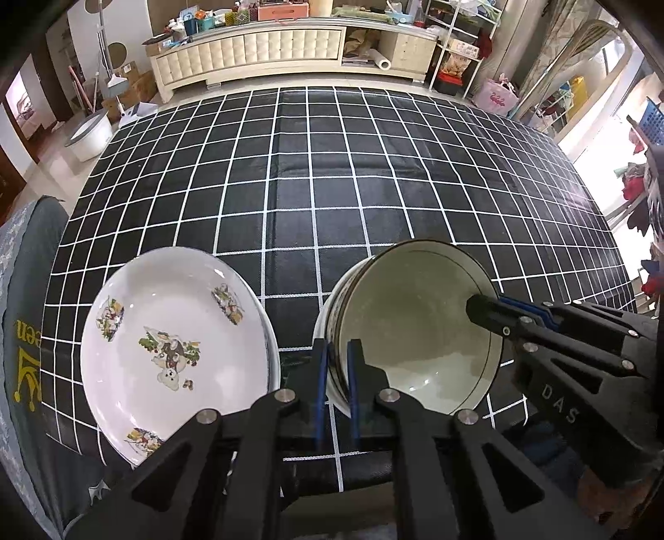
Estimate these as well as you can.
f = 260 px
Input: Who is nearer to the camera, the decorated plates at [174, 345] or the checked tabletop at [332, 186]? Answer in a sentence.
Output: That would be the decorated plates.
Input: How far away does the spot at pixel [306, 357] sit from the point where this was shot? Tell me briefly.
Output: About 19.0 centimetres from the camera.
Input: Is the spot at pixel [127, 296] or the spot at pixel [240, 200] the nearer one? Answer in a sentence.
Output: The closer one is the spot at pixel [127, 296].
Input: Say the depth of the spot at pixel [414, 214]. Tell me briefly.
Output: Roughly 25.5 centimetres.
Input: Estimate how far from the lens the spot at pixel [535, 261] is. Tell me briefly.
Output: 25.4 centimetres from the camera.
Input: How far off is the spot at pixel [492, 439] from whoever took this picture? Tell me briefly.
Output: Roughly 5.1 centimetres from the viewpoint.
